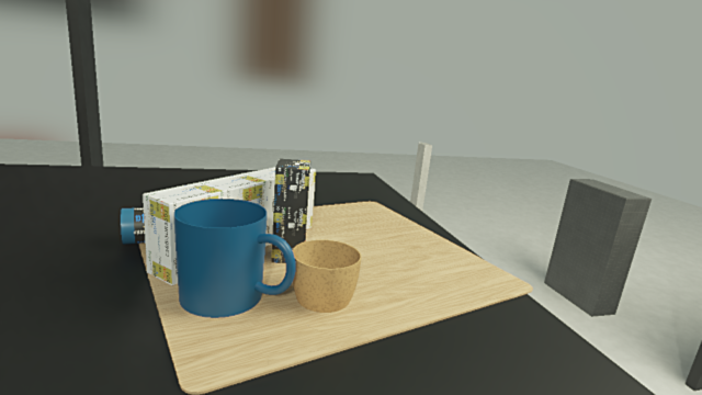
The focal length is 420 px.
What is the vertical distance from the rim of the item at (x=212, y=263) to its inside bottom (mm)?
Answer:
95 millimetres
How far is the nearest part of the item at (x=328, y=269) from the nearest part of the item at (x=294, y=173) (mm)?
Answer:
48 millimetres
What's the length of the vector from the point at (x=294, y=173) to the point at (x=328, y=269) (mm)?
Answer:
145 millimetres
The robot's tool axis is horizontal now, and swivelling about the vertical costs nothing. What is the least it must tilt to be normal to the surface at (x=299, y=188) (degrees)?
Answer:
0 deg
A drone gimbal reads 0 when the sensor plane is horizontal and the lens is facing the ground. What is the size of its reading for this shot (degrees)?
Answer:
73 deg
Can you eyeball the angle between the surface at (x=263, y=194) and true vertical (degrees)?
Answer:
0 deg
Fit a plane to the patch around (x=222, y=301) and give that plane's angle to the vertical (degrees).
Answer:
2 deg
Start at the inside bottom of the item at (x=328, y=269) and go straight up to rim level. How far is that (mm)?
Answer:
53 millimetres
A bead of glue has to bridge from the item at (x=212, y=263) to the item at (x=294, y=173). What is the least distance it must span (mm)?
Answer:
51 millimetres
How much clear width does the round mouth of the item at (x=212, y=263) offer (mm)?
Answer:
91 millimetres
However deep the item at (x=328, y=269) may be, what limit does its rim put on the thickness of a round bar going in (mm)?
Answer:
74 millimetres
